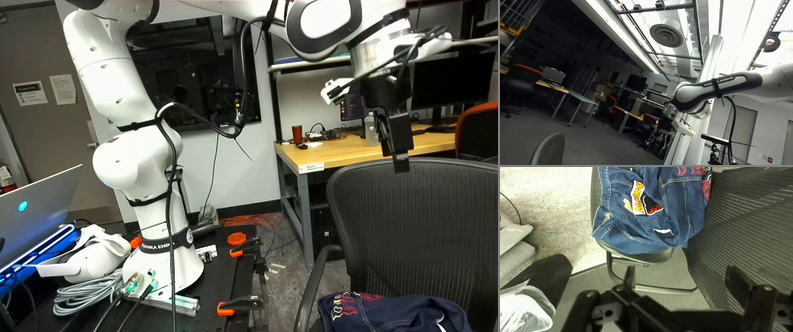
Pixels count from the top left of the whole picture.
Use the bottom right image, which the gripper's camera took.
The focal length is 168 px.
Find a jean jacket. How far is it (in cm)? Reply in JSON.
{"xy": [648, 221], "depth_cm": 60.9}
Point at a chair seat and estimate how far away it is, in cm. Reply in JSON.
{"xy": [649, 258], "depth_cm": 82.0}
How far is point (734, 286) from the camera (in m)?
0.143
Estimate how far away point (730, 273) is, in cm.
15.0
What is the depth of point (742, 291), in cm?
13.1
